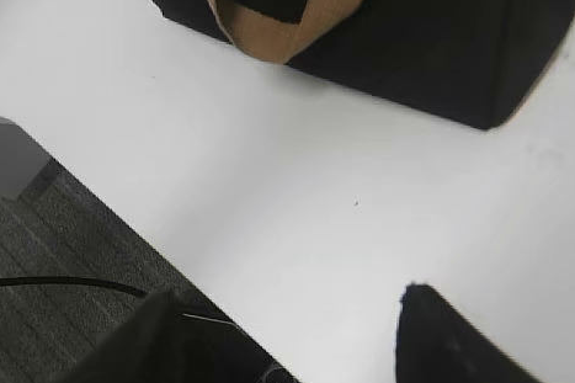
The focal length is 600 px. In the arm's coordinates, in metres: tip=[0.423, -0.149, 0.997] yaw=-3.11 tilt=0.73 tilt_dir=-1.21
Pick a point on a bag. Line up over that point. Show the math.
Bag: at (441, 25)
Where the gripper would land: (395, 359)
Offset right in the picture ≈ 0.037 m
Offset up in the picture ≈ 0.147 m
Picture right, in the arm's axes = (cos(yaw), sin(yaw)) = (cos(-3.11), sin(-3.11)) = (-1.000, -0.032)
Picture up, in the arm's axes = (-sin(yaw), cos(yaw)) = (0.032, -1.000)
Move = offset right · picture right + offset up · picture up = 0.037 · (-1.000, -0.032) + 0.147 · (0.032, -1.000) = (-0.032, -0.148) m
Target = tip + move = (0.423, -0.149) + (-0.032, -0.148) = (0.391, -0.297) m
Distance to move = √((-0.032)² + (-0.148)²) = 0.151 m
Lined up before the move (within 0.02 m)? 0.151 ≥ 0.02, so no
